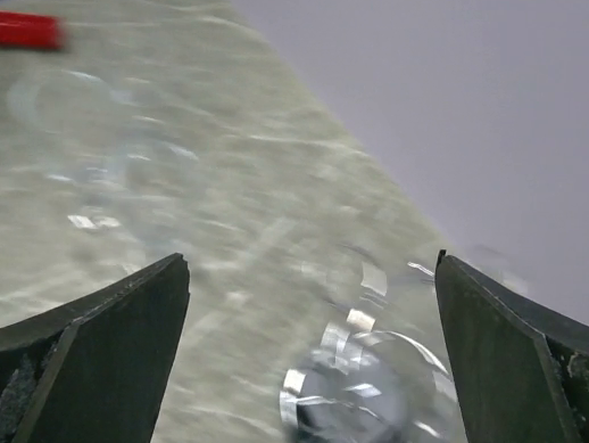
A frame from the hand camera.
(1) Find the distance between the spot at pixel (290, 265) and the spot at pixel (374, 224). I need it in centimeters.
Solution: Around 13.9 centimeters, point to point.
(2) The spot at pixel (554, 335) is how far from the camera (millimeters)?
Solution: Roughly 77 millimeters from the viewpoint.
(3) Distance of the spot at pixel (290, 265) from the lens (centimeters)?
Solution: Roughly 56.8 centimeters from the viewpoint.
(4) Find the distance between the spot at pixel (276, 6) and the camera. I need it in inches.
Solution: The camera is 25.8 inches from the spot at pixel (276, 6).
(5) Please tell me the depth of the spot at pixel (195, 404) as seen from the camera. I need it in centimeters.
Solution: The camera is 48.1 centimeters from the spot at pixel (195, 404).
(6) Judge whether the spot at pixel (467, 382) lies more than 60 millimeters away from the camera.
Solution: Yes
